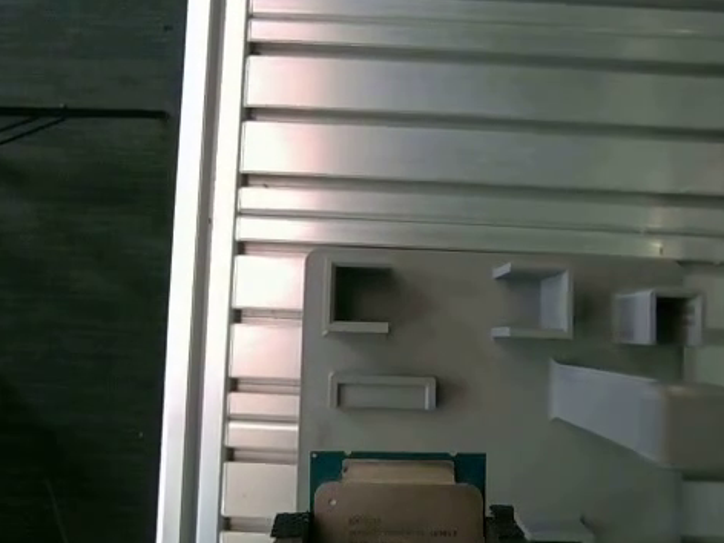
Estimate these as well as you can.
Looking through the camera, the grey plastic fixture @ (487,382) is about 34 centimetres away.
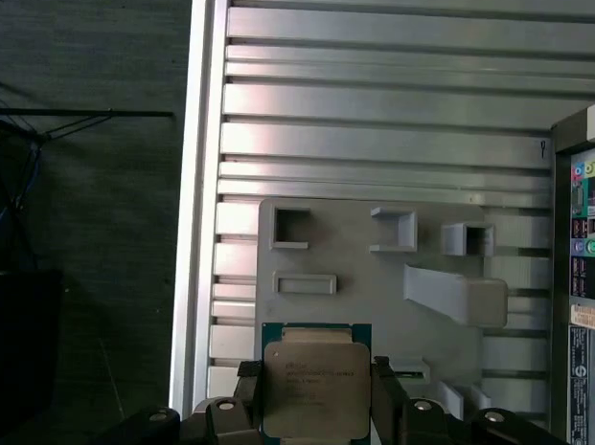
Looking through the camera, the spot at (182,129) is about 125 centimetres away.
